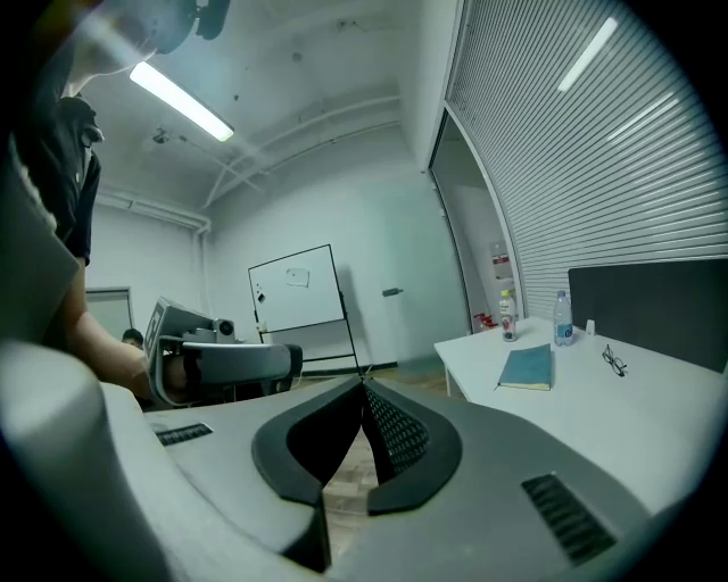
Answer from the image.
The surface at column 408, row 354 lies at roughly 187cm from the camera.
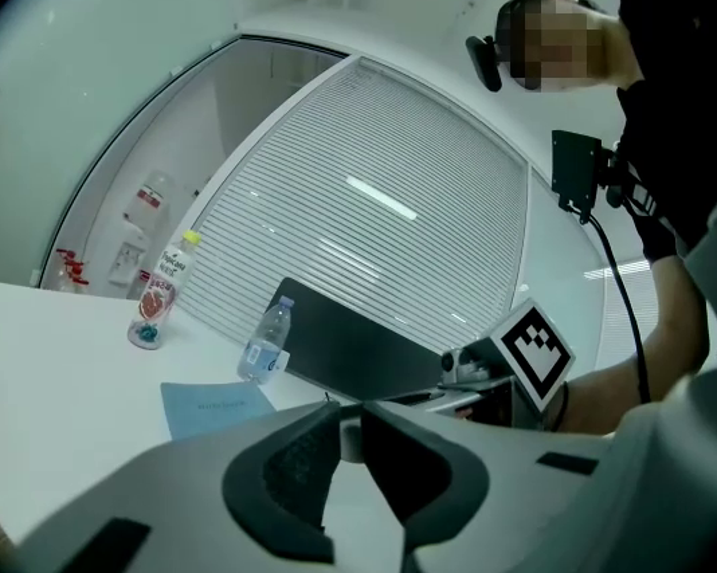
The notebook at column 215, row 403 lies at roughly 21cm from the camera.
